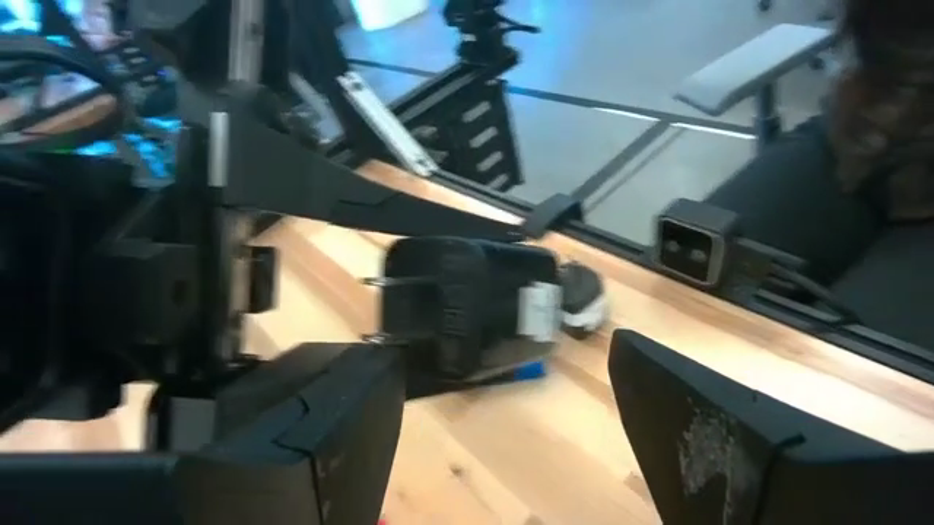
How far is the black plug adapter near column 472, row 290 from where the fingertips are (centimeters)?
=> 1.9 centimetres
